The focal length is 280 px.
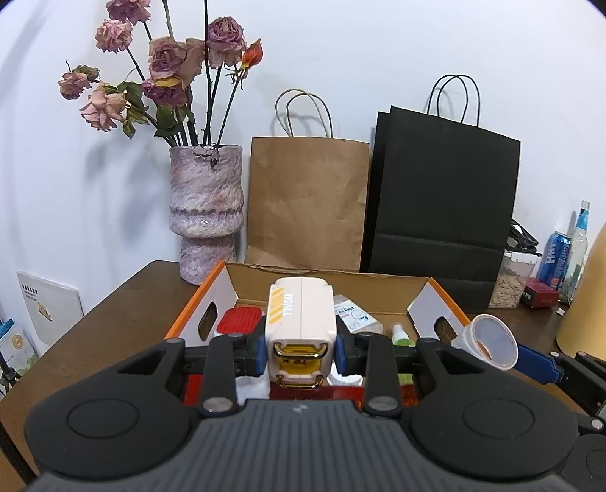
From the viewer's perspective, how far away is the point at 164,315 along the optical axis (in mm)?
375

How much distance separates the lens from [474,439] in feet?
0.133

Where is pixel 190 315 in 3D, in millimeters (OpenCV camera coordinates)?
(-117, 66, 277)

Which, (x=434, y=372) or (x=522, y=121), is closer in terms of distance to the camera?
(x=434, y=372)

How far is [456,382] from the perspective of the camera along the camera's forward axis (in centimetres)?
6.2

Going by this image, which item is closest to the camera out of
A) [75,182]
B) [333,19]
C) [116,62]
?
[333,19]

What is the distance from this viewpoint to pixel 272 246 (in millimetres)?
491

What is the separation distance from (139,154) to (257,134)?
0.269 metres

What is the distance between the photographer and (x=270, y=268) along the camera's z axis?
0.413 m

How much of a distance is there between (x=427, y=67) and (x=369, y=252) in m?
0.375

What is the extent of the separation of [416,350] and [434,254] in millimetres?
374

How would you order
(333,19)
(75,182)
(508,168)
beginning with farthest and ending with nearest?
(75,182) → (333,19) → (508,168)

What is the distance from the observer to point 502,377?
5.9 centimetres

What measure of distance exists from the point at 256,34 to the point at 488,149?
46.1 centimetres

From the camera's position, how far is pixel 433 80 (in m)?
0.420

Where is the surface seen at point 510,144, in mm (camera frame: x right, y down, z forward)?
(348, -180, 350)

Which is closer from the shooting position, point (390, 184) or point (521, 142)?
point (390, 184)

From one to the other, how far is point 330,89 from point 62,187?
712 millimetres

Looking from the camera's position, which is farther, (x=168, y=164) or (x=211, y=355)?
(x=168, y=164)

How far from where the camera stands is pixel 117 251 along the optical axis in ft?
1.940

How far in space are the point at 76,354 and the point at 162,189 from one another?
15.01 inches

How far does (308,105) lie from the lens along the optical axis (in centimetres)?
46.1

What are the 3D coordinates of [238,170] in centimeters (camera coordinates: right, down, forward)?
(-10.3, -13.2, 43.5)
